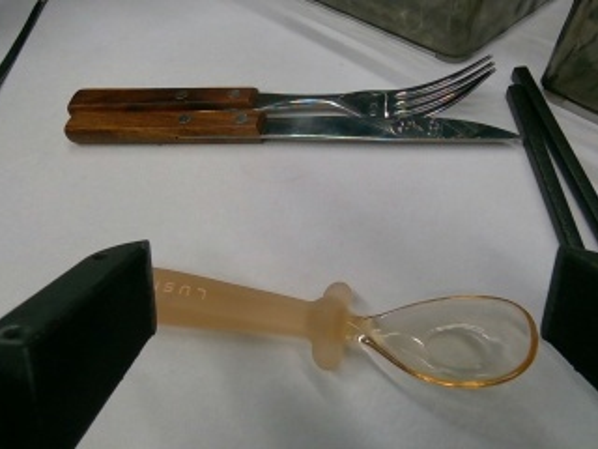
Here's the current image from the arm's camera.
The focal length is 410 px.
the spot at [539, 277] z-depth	12.8 centimeters.
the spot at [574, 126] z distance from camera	16.4 centimeters.
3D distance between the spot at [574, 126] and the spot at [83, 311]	18.6 centimeters.
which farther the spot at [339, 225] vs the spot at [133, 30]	The spot at [133, 30].
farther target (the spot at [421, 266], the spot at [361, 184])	The spot at [361, 184].
